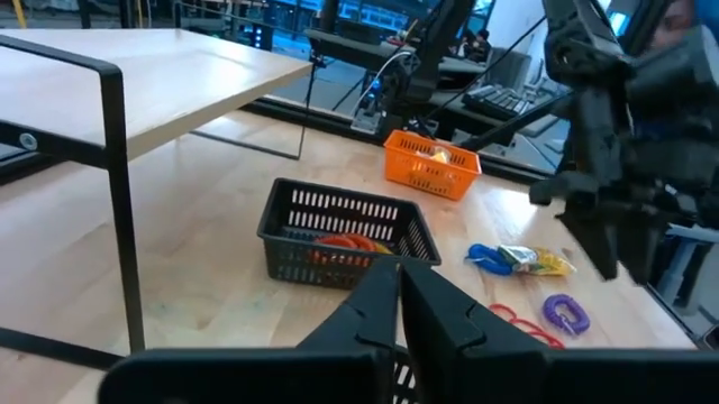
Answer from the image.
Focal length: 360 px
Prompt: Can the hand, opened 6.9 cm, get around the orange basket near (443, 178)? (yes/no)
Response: no

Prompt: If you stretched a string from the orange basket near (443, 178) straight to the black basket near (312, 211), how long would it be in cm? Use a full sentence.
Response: From the orange basket near (443, 178) to the black basket near (312, 211) it is 25.3 cm.

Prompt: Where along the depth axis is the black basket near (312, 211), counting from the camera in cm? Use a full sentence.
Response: The distance from the camera to the black basket near (312, 211) is 39.8 cm.

